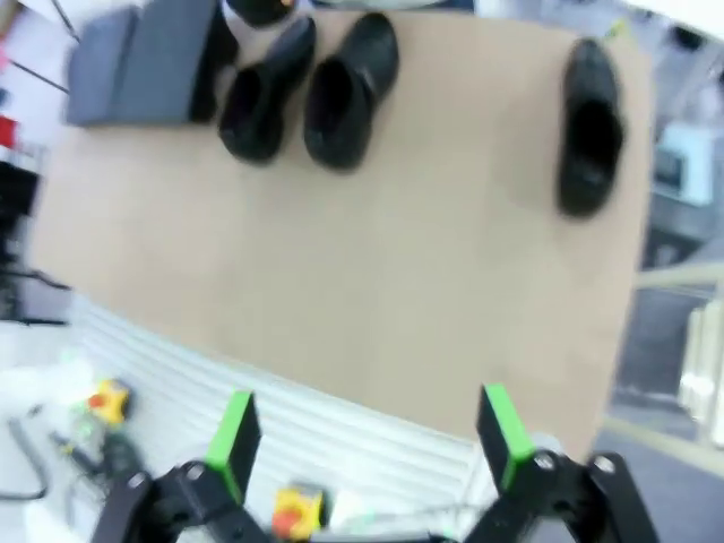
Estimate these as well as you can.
Judging by eye, the spot at 258,65 is 49 centimeters from the camera.
Judging by eye, the spot at 489,46 is 50 centimeters from the camera.
Judging by eye, the spot at 102,477 is 76 centimeters from the camera.
